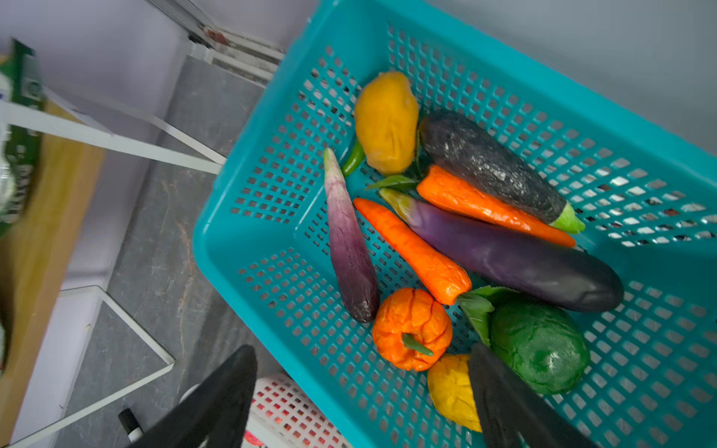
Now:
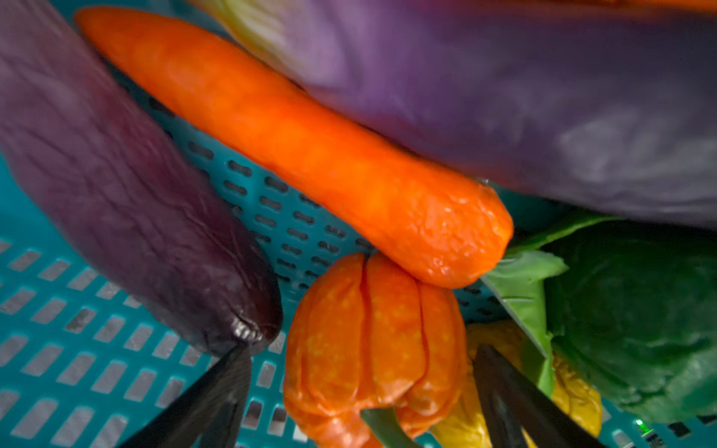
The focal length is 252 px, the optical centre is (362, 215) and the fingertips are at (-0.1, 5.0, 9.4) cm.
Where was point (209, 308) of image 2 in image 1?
[356, 288]
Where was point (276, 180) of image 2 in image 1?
[392, 248]
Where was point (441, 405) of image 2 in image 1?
[434, 338]
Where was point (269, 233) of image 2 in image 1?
[381, 269]
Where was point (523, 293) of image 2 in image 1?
[478, 316]
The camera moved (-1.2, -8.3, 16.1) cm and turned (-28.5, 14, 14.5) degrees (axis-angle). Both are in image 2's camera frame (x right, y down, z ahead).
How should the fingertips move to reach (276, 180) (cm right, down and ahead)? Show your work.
Match in image 1: (392, 248)
Lens distortion: small, but non-square pixels can throw off triangulation
Estimated depth ≈ 10.3 cm
Right of the camera = (x - centre x) * depth / focal length = (276 - 362) * 10.3 / 252 = -3.5 cm
Down from the camera = (y - centre y) * depth / focal length = (180 - 215) * 10.3 / 252 = -1.4 cm
From the fingertips = (right, down, depth) - fingertips = (-3.5, -1.4, 10.3) - (-0.1, 5.0, 9.4) = (-3.4, -6.4, 0.9) cm
Between the fingers? no
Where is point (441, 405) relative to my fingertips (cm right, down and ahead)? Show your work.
Match in image 1: (434, 338)
Lens distortion: small
Corrected for the turn = (434, 338) rotated by (28.5, -14, -14.5) degrees = (376, 191)
Parallax in y = 191 - 405 = -214 px
Pixels from centre = 191 - 215 = -24 px
Depth = (focal length * move down - pixels from centre * move ahead) / parallax = (252 * (-8.3) - (-24) * 16.1) / (-214) = (-2091.6 - (-386.4)) / (-214) = -1705.2 / (-214) = 8.0 cm
Right of the camera ≈ 2.5 cm
Down from the camera ≈ 5.6 cm
From the fingertips = (right, down, depth) - fingertips = (2.5, 5.6, 8.0) - (-0.1, 5.0, 9.4) = (2.6, 0.6, -1.4) cm
Between the fingers? maybe
